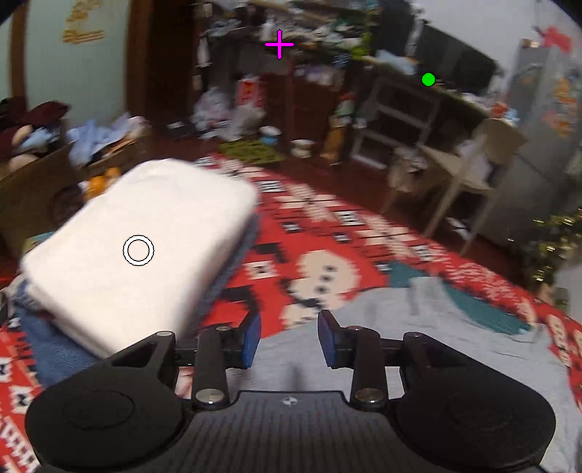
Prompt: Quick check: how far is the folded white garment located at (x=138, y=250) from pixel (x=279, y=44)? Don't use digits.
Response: one hundred eighty centimetres

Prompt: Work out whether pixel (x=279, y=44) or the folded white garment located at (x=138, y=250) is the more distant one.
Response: pixel (x=279, y=44)

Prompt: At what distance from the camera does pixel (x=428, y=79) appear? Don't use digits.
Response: one hundred twenty-three centimetres

